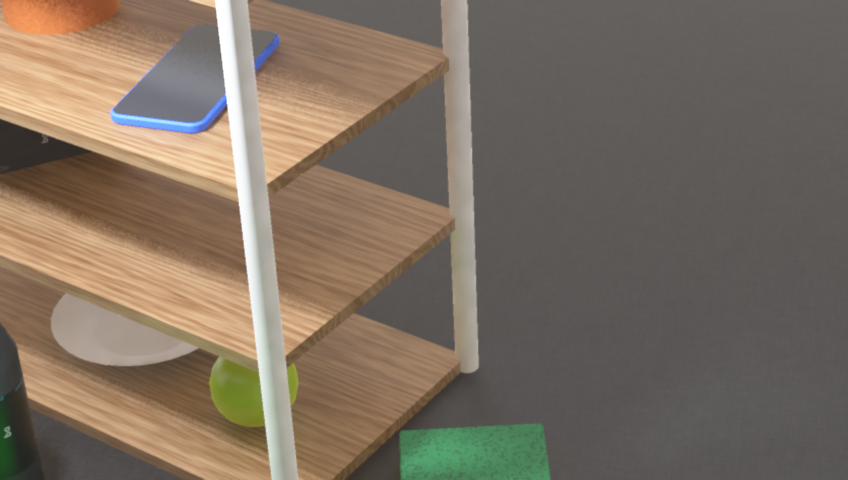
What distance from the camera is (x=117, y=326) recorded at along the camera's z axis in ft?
5.050

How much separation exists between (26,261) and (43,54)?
0.165m

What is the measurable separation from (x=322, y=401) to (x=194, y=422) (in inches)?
4.22

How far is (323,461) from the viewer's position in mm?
1377

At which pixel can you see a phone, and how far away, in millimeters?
(186, 83), 1287 millimeters

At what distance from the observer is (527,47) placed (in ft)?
6.576

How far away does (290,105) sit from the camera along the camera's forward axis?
1269mm

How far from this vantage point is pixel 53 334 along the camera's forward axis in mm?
1505

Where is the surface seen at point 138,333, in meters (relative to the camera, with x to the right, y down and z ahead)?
(-0.253, 0.083, 1.529)

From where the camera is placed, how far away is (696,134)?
1.816m

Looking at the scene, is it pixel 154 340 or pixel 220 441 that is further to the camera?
pixel 154 340

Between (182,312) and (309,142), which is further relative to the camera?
(182,312)

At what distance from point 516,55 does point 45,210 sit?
71.8 cm

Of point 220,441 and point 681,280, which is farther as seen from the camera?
point 681,280

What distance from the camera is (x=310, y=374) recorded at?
147.4 centimetres

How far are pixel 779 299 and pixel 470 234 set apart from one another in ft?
1.061

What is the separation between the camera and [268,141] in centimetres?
122.4

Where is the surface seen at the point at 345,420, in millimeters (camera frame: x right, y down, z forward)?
(-65, 148, 1419)
